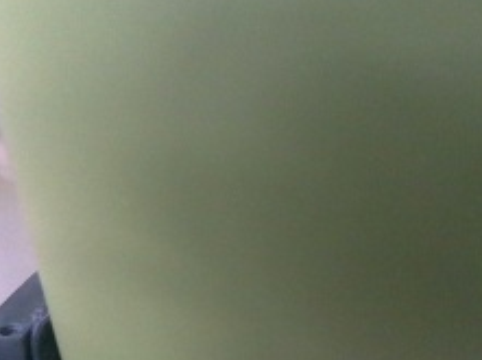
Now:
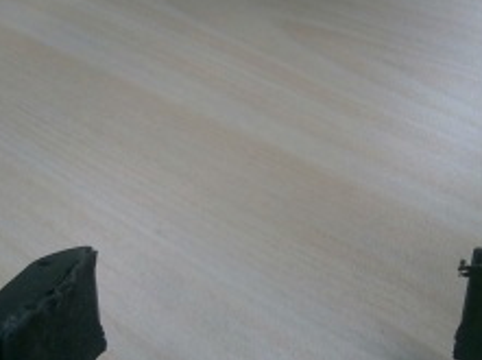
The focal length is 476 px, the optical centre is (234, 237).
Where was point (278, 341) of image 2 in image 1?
out of view
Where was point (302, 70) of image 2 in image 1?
out of view
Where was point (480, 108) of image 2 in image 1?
out of view
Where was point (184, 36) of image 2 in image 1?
out of view
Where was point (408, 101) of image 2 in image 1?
out of view
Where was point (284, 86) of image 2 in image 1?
out of view
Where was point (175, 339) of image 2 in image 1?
out of view
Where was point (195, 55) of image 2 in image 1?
out of view
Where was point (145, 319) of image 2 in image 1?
out of view
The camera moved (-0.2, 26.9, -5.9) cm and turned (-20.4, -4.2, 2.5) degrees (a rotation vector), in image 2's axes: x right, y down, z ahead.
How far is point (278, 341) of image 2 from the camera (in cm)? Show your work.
In image 1: out of view, so can't triangulate
Depth ≈ 12.0 cm
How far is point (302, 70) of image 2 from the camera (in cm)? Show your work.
In image 1: out of view, so can't triangulate
Depth ≈ 18.2 cm
